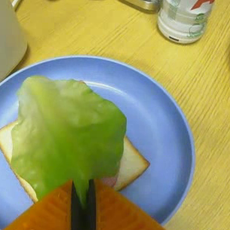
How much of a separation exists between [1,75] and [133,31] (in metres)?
0.172

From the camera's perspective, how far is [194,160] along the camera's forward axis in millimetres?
191

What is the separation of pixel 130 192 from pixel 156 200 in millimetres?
23

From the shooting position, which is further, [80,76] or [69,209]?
[80,76]

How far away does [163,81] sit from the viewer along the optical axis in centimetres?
25.8

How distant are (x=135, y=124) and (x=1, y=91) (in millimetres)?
129

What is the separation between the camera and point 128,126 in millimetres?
221

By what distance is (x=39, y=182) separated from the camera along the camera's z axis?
0.481ft

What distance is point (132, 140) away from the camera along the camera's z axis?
8.47 inches

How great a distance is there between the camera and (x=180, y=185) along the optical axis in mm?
189

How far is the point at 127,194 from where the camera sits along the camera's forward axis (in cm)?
19.4

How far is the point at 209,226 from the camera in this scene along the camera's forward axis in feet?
0.614

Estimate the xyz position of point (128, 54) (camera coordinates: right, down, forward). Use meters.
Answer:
(0.017, -0.079, 0.273)

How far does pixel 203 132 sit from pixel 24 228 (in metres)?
0.193

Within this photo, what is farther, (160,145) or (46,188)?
(160,145)

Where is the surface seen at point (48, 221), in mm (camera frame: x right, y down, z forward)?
(-28, 57, 98)

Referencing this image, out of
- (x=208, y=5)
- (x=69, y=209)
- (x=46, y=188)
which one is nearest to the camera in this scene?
(x=69, y=209)

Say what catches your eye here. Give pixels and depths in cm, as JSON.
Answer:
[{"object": "bread", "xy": [132, 166], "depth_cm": 19.4}, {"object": "blue plate", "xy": [157, 117], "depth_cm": 22.2}]
